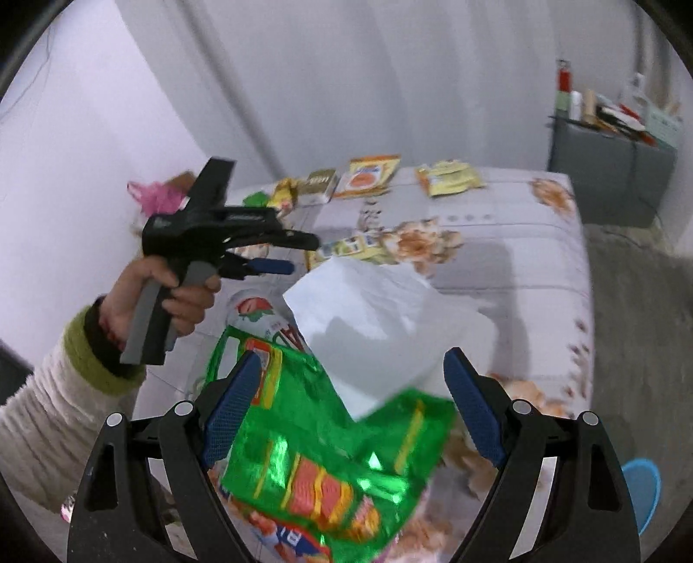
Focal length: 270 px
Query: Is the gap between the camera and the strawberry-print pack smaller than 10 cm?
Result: no
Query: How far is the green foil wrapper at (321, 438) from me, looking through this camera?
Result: approximately 17.7 cm
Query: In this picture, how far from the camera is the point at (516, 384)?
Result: approximately 17.1 cm
